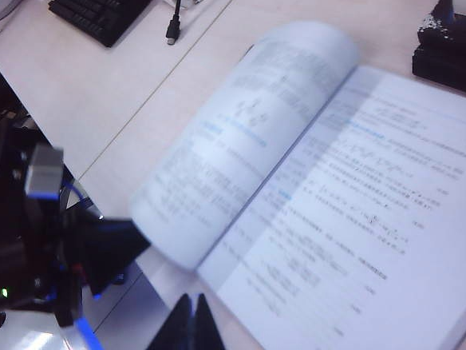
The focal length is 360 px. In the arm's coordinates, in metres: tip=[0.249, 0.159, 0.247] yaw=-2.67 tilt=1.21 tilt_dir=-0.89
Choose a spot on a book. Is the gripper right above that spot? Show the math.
Book: at (329, 190)
Where the gripper would land: below the picture
Offset right in the picture: about -0.003 m
Offset up in the picture: about 0.134 m
Picture right, in the arm's axes = (cos(yaw), sin(yaw)) = (cos(-2.67), sin(-2.67)) = (-0.891, -0.454)
Picture up, in the arm's axes = (-sin(yaw), cos(yaw)) = (0.454, -0.891)
Move = offset right * picture right + offset up * picture up = -0.003 * (-0.891, -0.454) + 0.134 * (0.454, -0.891) = (0.064, -0.118) m
New position = tip + move = (0.249, 0.159) + (0.064, -0.118) = (0.313, 0.041) m
Length of the move = sqrt(0.064^2 + (-0.118)^2) = 0.134 m
Lined up (within 0.02 m)? 0.134 >= 0.02, so no
